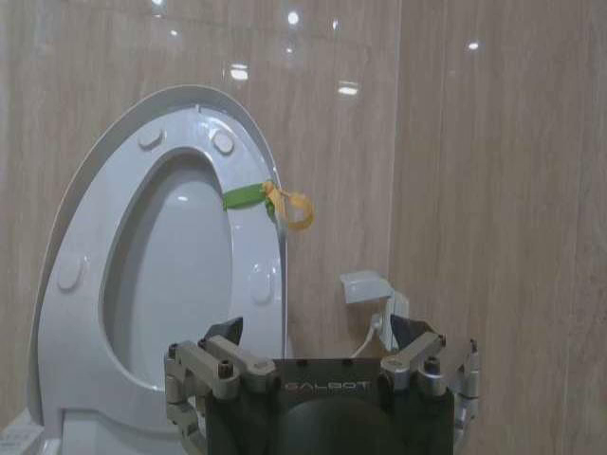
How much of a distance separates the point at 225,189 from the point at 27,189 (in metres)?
0.61

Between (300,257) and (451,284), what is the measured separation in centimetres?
40.5

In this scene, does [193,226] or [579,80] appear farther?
[193,226]

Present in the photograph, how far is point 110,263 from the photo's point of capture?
49.4cm

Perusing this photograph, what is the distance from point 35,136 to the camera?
769 millimetres

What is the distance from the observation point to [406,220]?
0.76m

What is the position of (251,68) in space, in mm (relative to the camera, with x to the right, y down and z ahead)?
(-154, -332, 836)

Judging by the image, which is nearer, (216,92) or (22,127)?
(216,92)

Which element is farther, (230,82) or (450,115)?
(230,82)

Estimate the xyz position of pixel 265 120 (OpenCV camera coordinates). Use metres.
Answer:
(-0.117, -0.225, 0.838)

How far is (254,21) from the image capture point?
837mm

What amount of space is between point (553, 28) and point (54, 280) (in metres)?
0.74

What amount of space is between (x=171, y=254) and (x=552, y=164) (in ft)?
1.89

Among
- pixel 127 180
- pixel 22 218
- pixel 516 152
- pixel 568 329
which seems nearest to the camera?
pixel 568 329

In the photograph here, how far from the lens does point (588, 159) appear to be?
319mm

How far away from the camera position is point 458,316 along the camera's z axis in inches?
20.57

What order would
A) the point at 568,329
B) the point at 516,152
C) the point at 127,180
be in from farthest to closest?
the point at 127,180 → the point at 516,152 → the point at 568,329

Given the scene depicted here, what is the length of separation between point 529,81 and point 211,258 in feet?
1.73

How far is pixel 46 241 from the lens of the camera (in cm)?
75.7

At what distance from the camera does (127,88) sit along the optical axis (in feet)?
2.62

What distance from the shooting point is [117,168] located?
53.3cm

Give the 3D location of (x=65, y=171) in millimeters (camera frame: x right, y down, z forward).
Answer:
(-619, -113, 771)

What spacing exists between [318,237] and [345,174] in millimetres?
153
